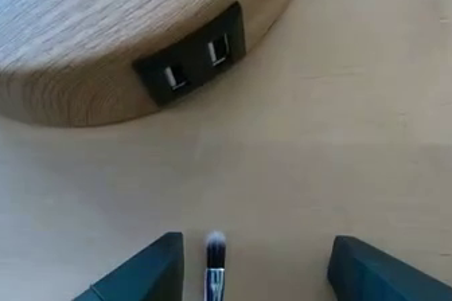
In this image, the silver ferrule at (214,278) sits on the gripper's left.
